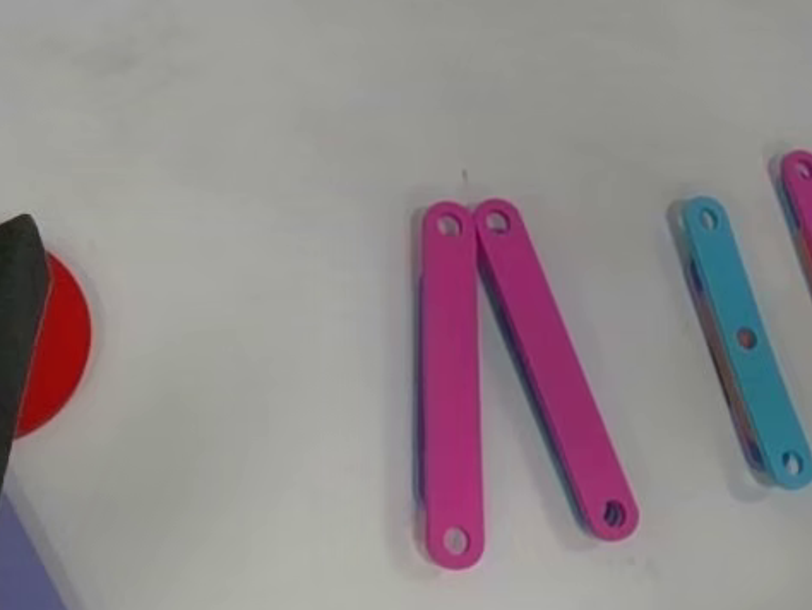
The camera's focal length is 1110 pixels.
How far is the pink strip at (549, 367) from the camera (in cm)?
39.6
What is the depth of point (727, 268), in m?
0.434
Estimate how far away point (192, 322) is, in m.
0.367
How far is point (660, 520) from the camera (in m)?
0.398
